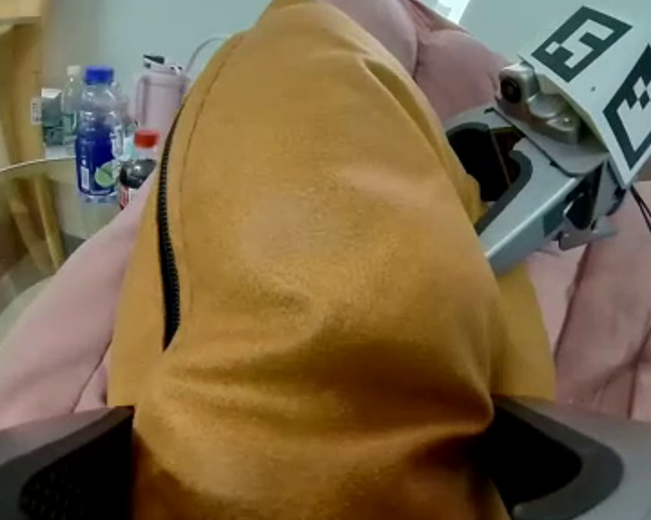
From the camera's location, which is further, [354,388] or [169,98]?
[169,98]

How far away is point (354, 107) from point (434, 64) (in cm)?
29.2

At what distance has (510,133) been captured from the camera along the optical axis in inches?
6.28

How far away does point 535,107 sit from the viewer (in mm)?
129

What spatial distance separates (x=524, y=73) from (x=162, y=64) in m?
0.651

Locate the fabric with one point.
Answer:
(312, 328)

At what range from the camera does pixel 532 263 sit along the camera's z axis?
0.337 metres

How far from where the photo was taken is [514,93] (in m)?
0.140

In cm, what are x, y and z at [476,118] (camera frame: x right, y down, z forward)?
(11.3, -10.8, 18.3)

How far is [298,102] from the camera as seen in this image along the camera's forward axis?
102mm

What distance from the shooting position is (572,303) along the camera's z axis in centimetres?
32.3

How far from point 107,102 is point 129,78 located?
0.502 meters

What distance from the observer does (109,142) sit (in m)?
0.323

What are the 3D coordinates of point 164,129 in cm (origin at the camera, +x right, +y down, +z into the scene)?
(-36.7, -30.7, 54.8)

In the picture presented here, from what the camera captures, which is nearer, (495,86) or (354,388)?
(354,388)

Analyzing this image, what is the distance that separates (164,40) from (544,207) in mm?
900

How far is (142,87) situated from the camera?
0.460 meters

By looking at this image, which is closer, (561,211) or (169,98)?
(561,211)
